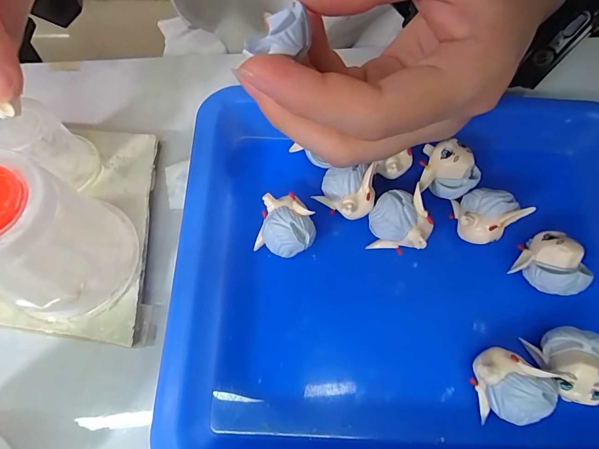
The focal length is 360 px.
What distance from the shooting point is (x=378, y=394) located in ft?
0.51

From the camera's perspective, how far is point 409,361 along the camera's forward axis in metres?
0.16

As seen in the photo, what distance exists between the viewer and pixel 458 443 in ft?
0.50

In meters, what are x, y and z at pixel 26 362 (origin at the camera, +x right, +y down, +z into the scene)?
(-0.121, 0.061, 0.153)

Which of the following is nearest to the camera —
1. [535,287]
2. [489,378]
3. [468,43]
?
[468,43]

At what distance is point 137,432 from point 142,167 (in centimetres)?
12.2

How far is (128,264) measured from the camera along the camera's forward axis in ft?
0.53

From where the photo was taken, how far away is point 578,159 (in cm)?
20.0

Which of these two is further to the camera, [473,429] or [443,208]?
[443,208]

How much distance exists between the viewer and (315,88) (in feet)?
0.33

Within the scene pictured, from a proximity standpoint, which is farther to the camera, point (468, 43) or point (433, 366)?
point (433, 366)

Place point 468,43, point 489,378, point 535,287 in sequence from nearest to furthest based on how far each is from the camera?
point 468,43 < point 489,378 < point 535,287

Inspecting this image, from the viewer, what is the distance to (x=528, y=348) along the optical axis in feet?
0.53

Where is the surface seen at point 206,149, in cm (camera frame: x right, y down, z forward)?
(-4.4, -3.5, 16.5)

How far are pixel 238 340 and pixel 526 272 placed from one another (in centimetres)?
13.5

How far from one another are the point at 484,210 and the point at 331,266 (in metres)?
0.07

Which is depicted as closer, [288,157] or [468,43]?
[468,43]

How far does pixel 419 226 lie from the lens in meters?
0.16

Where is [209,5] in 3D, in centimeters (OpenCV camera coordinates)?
(-7.4, -18.0, 29.0)

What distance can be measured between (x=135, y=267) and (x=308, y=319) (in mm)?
83

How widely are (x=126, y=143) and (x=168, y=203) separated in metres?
0.04

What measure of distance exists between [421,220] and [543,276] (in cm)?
5.8

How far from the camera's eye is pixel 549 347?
0.16 meters
